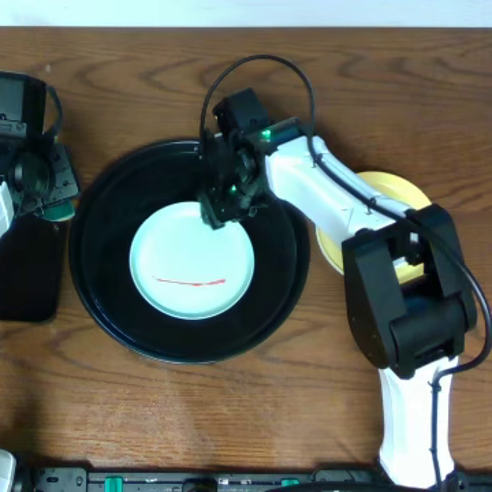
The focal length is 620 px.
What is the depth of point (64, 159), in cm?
73.2
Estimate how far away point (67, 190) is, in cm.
73.3
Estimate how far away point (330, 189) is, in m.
0.596
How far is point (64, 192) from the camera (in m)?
0.733
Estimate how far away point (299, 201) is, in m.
0.650
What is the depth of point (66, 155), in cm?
73.2
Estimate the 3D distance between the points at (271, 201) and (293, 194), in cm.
21.8
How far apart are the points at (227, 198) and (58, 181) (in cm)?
24.4
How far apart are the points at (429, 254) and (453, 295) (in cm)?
4.2
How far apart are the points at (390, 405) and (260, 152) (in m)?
0.292
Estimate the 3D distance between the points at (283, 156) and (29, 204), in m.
0.298
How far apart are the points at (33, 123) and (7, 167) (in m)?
0.110
